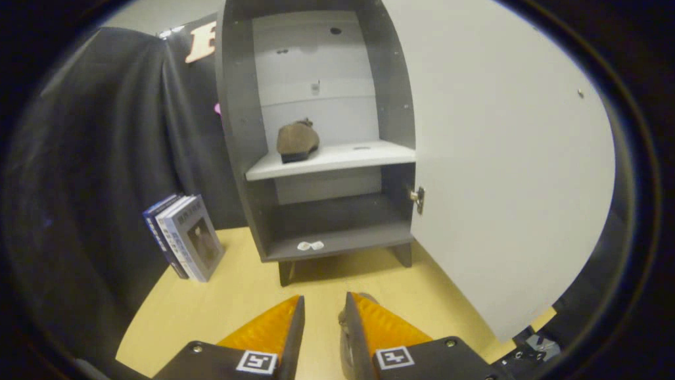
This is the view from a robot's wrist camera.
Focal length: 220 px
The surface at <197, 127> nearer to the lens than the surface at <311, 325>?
No
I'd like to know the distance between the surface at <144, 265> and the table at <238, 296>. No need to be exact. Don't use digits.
Forty-five centimetres
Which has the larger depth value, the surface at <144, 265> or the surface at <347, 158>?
The surface at <144, 265>
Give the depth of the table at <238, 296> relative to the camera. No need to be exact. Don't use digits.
Forty-three centimetres
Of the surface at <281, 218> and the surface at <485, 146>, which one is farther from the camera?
The surface at <281, 218>
